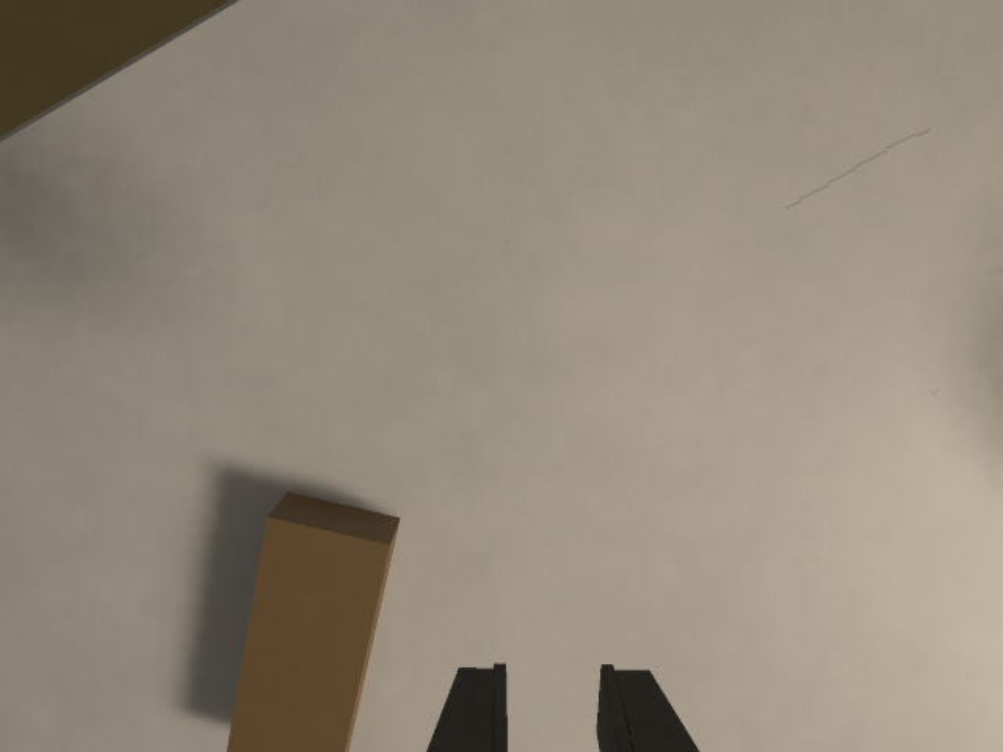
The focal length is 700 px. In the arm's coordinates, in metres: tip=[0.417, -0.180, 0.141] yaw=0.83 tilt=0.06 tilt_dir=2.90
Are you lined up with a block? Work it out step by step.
Block: at (311, 625)
Going straight down, the gripper lands at: (536, 472)
Offset right in the picture ≈ -0.064 m
Offset up in the picture ≈ -0.041 m
Picture right, in the arm's axes = (cos(yaw), sin(yaw)) = (cos(0.83), sin(0.83)) = (0.675, 0.738)
Picture up, in the arm's axes = (-sin(yaw), cos(yaw)) = (-0.738, 0.675)
Move = offset right × picture right + offset up × picture up = -0.064 × (0.675, 0.738) + (-0.041) × (-0.738, 0.675) = (-0.013, -0.075) m
New position = tip + move = (0.417, -0.180) + (-0.013, -0.075) = (0.404, -0.255) m
Length of the move = √((-0.013)² + (-0.075)²) = 0.076 m
Lined up (within 0.02 m)? 0.076 ≥ 0.02, so no
